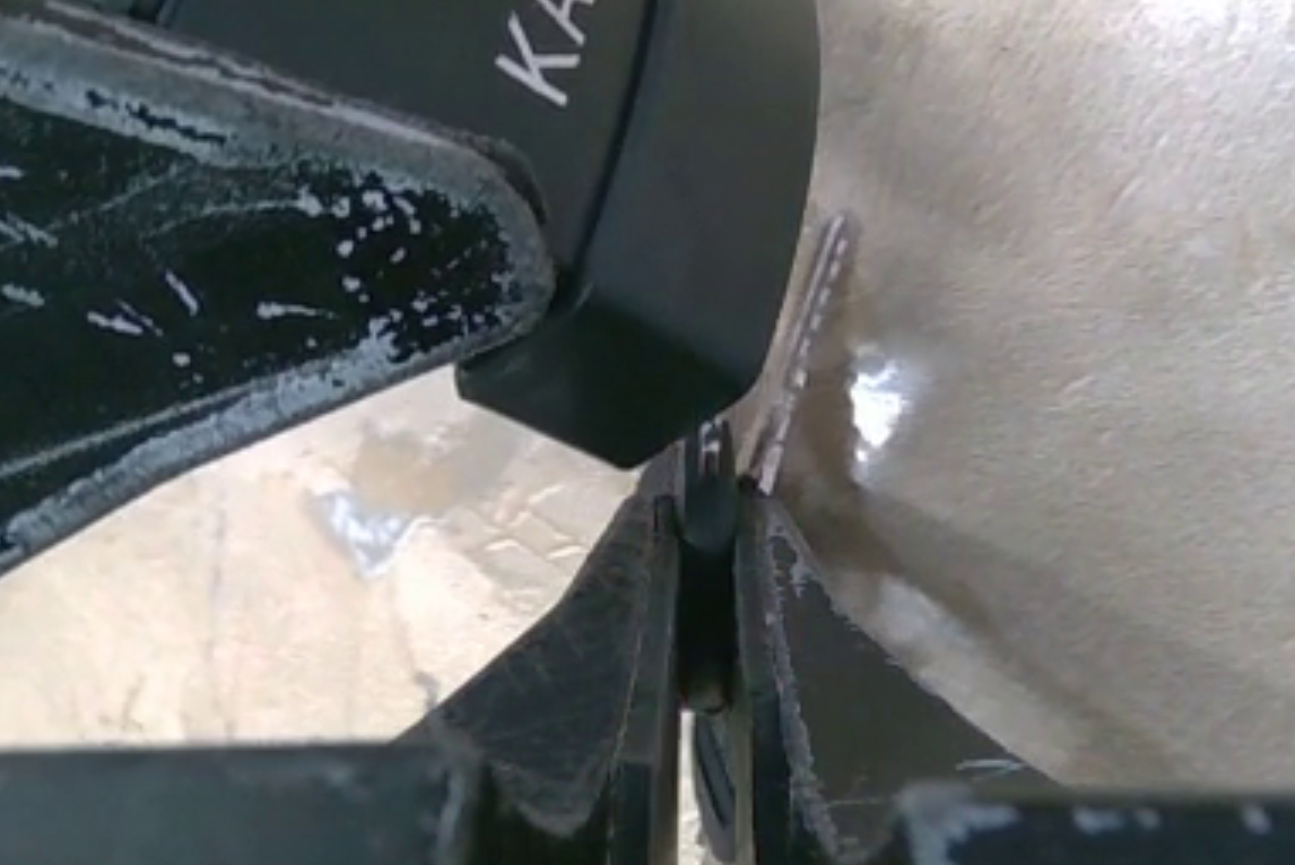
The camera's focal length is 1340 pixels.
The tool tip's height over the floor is 2.7cm.
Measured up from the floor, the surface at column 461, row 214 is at 8.8cm.
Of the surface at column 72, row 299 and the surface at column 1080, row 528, the surface at column 72, row 299 is higher.
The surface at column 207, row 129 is 10.2cm above the floor.
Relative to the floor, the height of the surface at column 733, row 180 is 5.9cm.
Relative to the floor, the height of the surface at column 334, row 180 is 9.5cm.
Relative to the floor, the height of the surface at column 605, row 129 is 7.0cm.
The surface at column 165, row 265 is 10.1cm above the floor.
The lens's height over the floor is 15.0cm.
